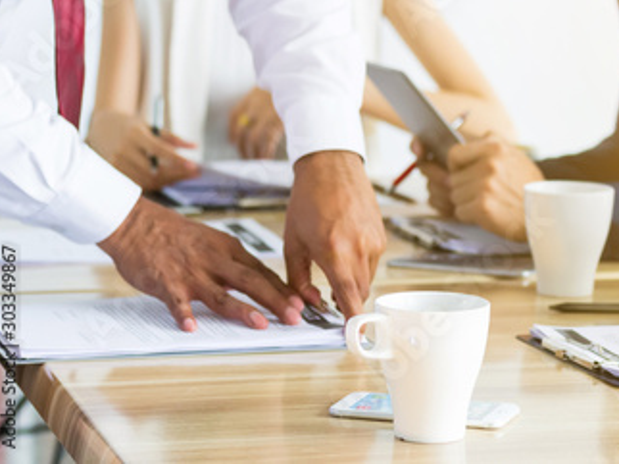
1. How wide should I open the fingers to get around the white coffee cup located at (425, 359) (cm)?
10
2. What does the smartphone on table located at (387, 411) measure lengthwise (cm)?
14
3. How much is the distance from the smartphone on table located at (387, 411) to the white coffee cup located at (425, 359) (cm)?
8
